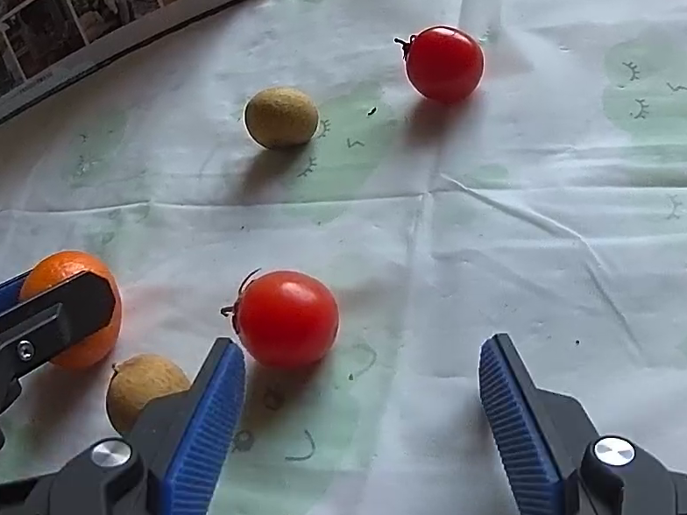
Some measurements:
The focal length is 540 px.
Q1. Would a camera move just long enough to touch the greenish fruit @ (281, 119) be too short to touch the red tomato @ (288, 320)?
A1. No.

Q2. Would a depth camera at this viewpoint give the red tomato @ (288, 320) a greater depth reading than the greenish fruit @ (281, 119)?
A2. No.

